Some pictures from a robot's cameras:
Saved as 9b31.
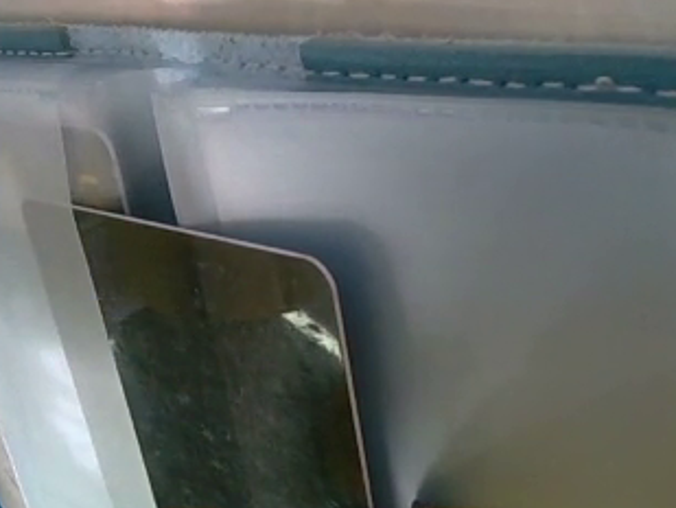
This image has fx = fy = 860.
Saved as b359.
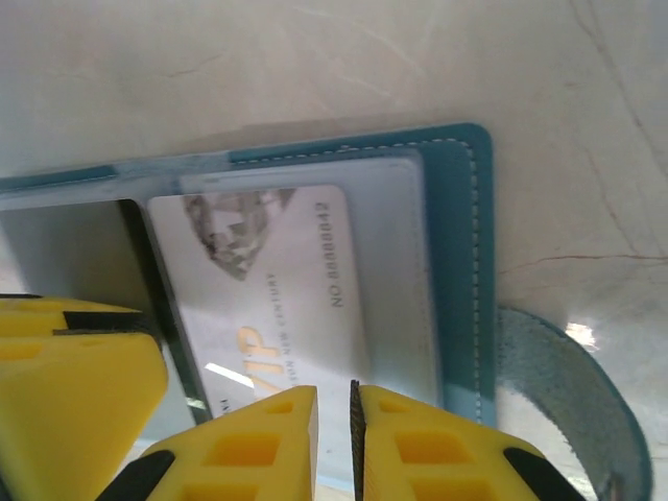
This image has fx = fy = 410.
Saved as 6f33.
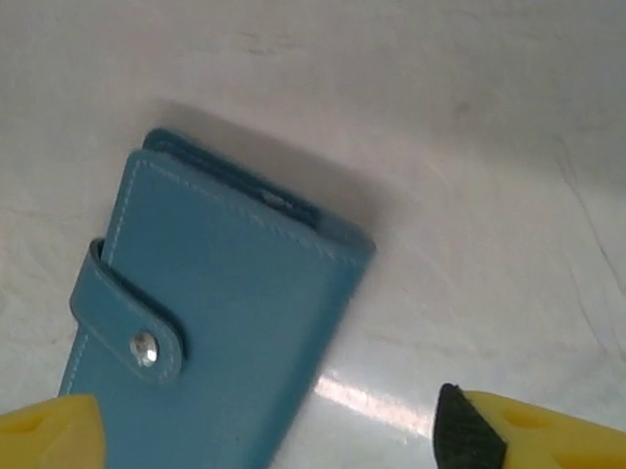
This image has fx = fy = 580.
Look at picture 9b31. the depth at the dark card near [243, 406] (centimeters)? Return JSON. {"result_cm": 9.5}
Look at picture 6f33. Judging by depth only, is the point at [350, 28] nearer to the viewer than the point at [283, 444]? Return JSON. {"result": true}
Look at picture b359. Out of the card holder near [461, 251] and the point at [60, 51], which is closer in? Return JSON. {"result": "card holder near [461, 251]"}
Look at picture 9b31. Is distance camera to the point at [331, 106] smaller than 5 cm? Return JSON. {"result": false}
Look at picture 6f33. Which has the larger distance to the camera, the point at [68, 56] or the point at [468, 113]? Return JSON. {"result": "point at [68, 56]"}
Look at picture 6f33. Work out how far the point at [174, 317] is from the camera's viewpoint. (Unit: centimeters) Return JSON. {"result_cm": 16.1}
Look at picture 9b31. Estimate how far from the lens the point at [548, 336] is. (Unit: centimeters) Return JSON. {"result_cm": 7.1}
